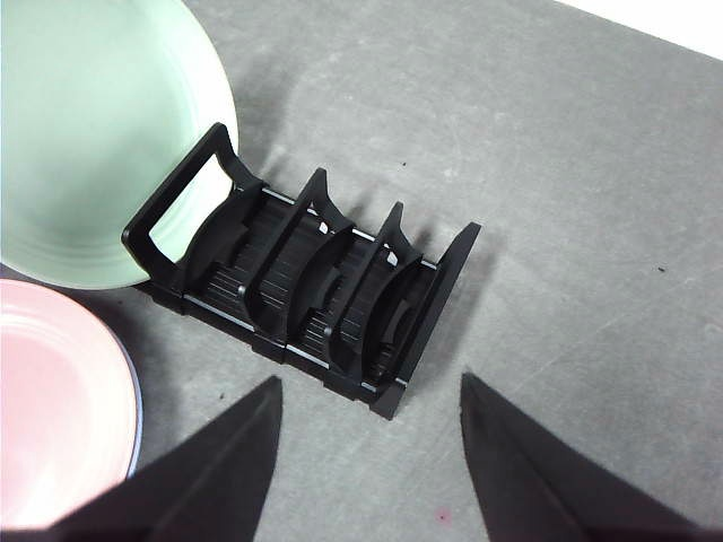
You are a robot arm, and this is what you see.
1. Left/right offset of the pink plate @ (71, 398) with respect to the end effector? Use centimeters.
left 18.6 centimeters
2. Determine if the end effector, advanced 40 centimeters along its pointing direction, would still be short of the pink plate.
no
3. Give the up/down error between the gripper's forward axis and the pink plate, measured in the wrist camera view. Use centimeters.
down 11.7 centimeters
